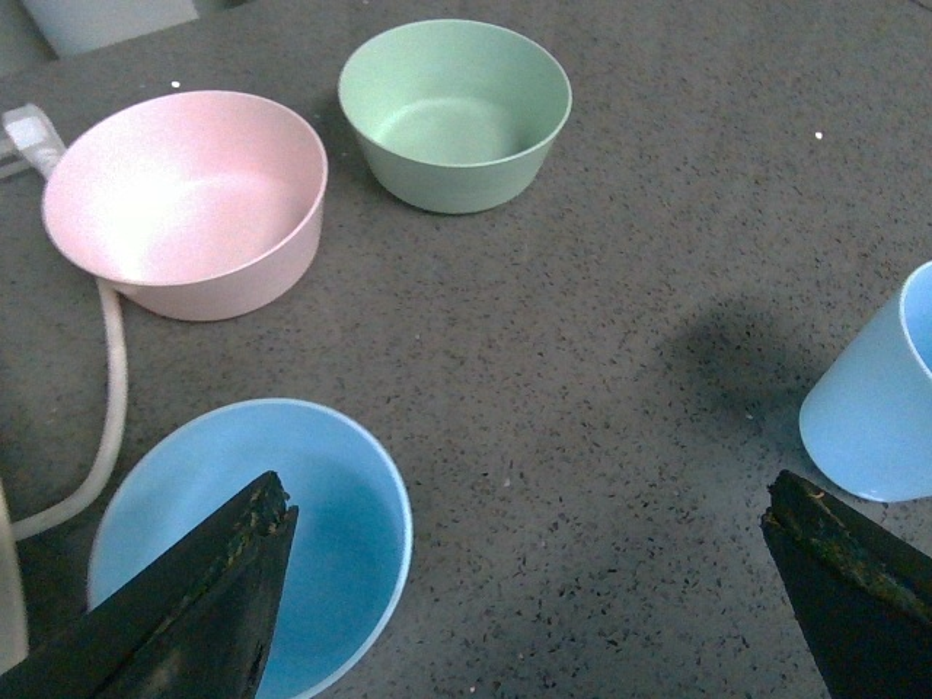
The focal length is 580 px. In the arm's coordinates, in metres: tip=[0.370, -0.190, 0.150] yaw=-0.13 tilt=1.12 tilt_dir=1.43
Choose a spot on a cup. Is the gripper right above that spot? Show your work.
Cup: pixel (865, 415)
Spot straight below the gripper: (470, 619)
Gap right in the image ≈ 0.136 m
Gap up in the image ≈ 0.059 m
Image right, in the arm's axes = (cos(yaw), sin(yaw)) = (cos(-0.13), sin(-0.13)) = (0.992, -0.130)
Image up, in the arm's axes = (-sin(yaw), cos(yaw)) = (0.130, 0.992)
Move = gap right × image right + gap up × image up = 0.136 × (0.992, -0.130) + 0.059 × (0.130, 0.992) = (0.143, 0.041) m
Goal = tip + move = (0.370, -0.190) + (0.143, 0.041) = (0.513, -0.149) m
Length of the move = √(0.143² + 0.041²) = 0.149 m
Lined up (within 0.02 m)? 0.149 ≥ 0.02, so no
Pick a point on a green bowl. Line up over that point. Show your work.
Green bowl: pixel (455, 105)
Spot straight below the gripper: (470, 619)
Gap right in the image ≈ -0.012 m
Gap up in the image ≈ 0.286 m
Image right, in the arm's axes = (cos(yaw), sin(yaw)) = (cos(-0.13), sin(-0.13)) = (0.992, -0.130)
Image up, in the arm's axes = (-sin(yaw), cos(yaw)) = (0.130, 0.992)
Move = gap right × image right + gap up × image up = -0.012 × (0.992, -0.130) + 0.286 × (0.130, 0.992) = (0.025, 0.285) m
Goal = tip + move = (0.370, -0.190) + (0.025, 0.285) = (0.395, 0.095) m
Length of the move = √(0.025² + 0.285²) = 0.286 m
Already lined up (within 0.02 m)? 0.286 ≥ 0.02, so no
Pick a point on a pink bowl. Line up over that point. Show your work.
Pink bowl: pixel (185, 200)
Spot straight below the gripper: (470, 619)
Gap right in the image ≈ -0.152 m
Gap up in the image ≈ 0.199 m
Image right, in the arm's axes = (cos(yaw), sin(yaw)) = (cos(-0.13), sin(-0.13)) = (0.992, -0.130)
Image up, in the arm's axes = (-sin(yaw), cos(yaw)) = (0.130, 0.992)
Move = gap right × image right + gap up × image up = -0.152 × (0.992, -0.130) + 0.199 × (0.130, 0.992) = (-0.125, 0.217) m
Goal = tip + move = (0.370, -0.190) + (-0.125, 0.217) = (0.245, 0.027) m
Length of the move = √((-0.125)² + 0.217²) = 0.250 m
Already lined up (within 0.02 m)? 0.250 ≥ 0.02, so no
